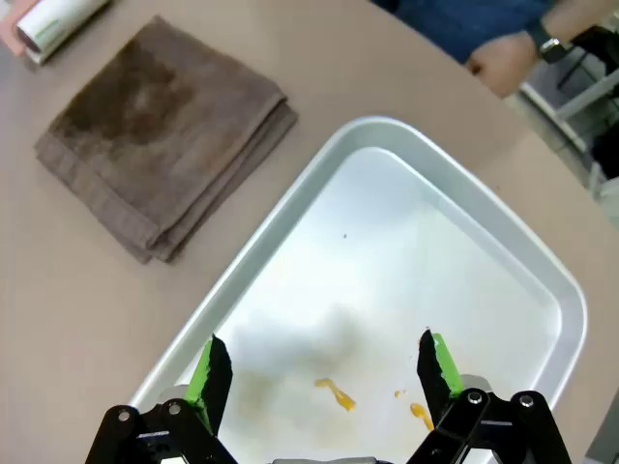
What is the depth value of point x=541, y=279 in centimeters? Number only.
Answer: 27.1
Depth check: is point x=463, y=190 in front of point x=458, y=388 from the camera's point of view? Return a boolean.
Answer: false
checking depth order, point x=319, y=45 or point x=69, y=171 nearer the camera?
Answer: point x=69, y=171
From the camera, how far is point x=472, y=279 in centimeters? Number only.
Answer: 26.5
